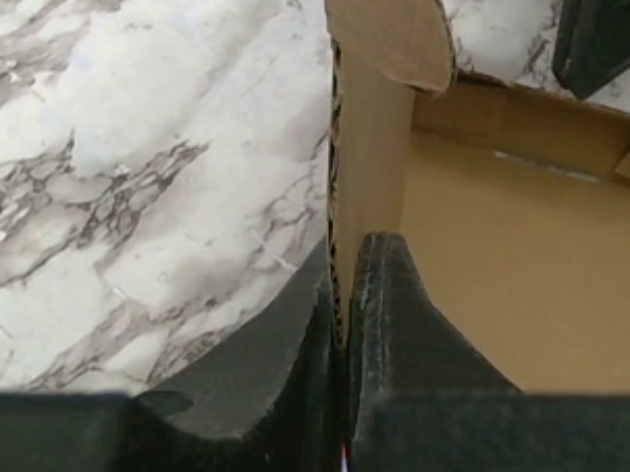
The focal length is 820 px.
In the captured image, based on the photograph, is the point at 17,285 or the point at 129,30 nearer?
the point at 17,285

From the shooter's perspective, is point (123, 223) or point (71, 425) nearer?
point (71, 425)

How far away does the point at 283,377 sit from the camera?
8.4 cm

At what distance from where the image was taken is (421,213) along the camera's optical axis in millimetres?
321

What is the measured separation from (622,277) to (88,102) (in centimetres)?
24.2

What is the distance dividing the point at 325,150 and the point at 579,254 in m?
0.119

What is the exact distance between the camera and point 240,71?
387 mm

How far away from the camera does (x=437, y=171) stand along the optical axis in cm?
33.8

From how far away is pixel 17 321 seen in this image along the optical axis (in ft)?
1.024

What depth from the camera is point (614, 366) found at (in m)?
0.290

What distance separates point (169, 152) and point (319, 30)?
105 millimetres

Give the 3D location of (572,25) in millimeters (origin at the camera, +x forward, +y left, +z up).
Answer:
(303, -100, 81)

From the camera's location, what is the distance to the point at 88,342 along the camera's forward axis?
1.011ft

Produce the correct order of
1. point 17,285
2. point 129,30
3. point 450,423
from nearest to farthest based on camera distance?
point 450,423 → point 17,285 → point 129,30

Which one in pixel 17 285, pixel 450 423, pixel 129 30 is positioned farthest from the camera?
pixel 129 30

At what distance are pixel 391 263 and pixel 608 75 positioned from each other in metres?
0.213

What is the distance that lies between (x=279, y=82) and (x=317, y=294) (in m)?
0.284

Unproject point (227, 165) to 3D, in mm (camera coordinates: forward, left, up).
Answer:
(355, 37, 31)

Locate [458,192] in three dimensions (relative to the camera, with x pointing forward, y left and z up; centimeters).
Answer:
(33.1, -5.9, 1.8)

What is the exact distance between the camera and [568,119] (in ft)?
1.089

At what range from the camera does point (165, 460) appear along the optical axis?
0.132 ft
